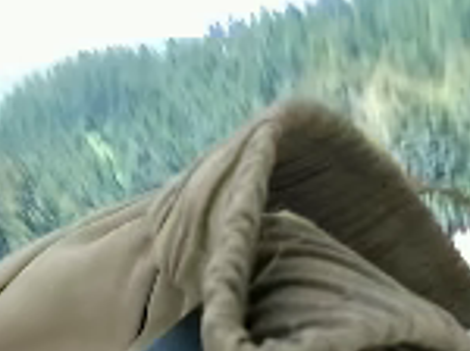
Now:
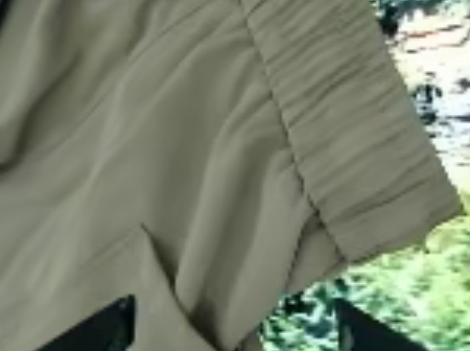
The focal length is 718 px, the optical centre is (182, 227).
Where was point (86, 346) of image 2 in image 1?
on the gripper
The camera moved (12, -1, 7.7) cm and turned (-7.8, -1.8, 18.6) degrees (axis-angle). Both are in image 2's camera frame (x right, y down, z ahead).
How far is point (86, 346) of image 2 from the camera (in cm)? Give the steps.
Match in image 1: it moves with the camera, so can't triangulate
Depth by eye ≈ 14.1 cm
